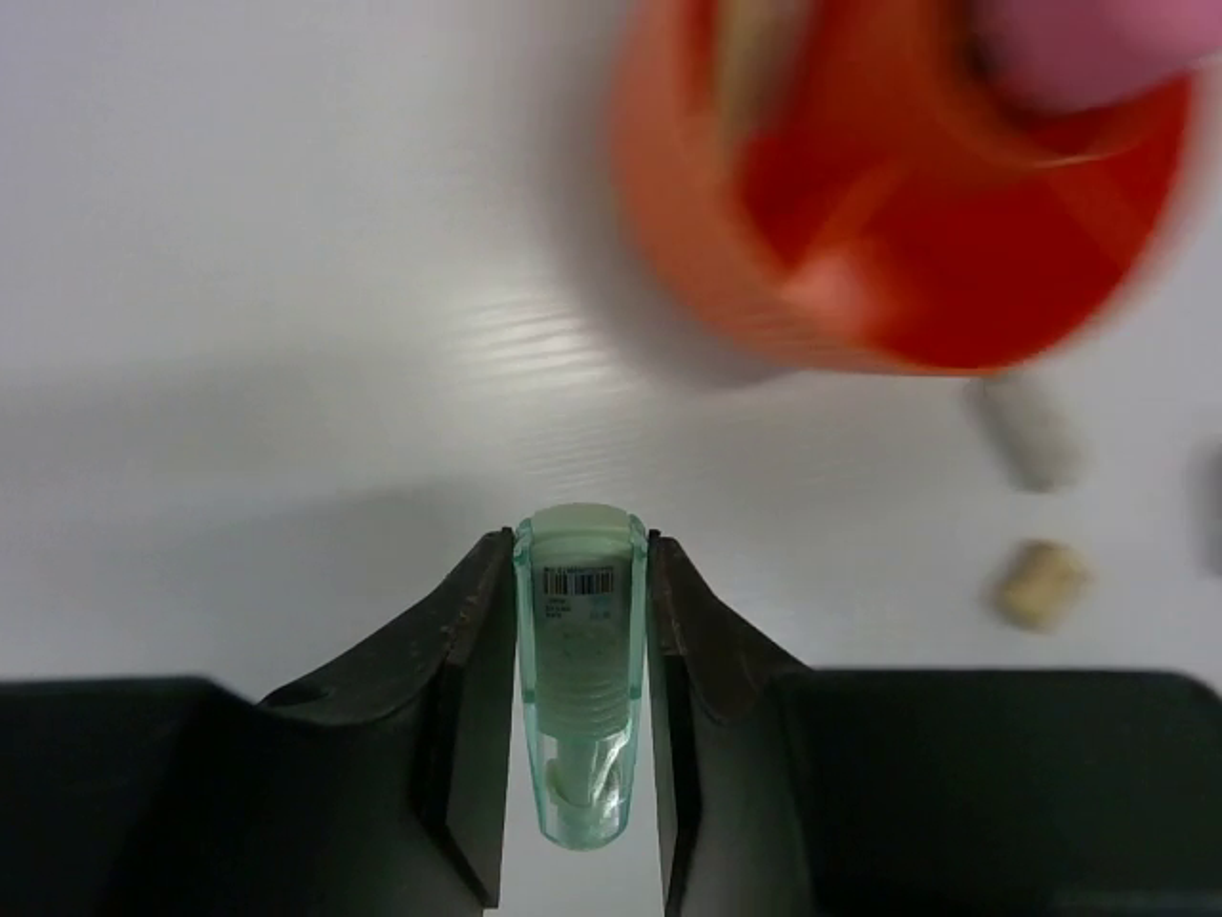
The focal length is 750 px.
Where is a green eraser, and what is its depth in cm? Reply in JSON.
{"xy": [579, 669], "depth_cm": 14.8}
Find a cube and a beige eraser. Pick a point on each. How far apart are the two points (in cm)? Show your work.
Cube: at (1041, 583), depth ≈ 31.1 cm
Beige eraser: at (1032, 432), depth ≈ 31.3 cm
Difference across the image ≈ 6.3 cm
Depth difference = 31.3 − 31.1 = 0.2 cm
Total distance = √(difference across the image² + depth difference²) = √(6.3² + 0.2²) = 6.3 cm
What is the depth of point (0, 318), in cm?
21.4
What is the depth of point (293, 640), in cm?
24.2
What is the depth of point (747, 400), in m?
0.278
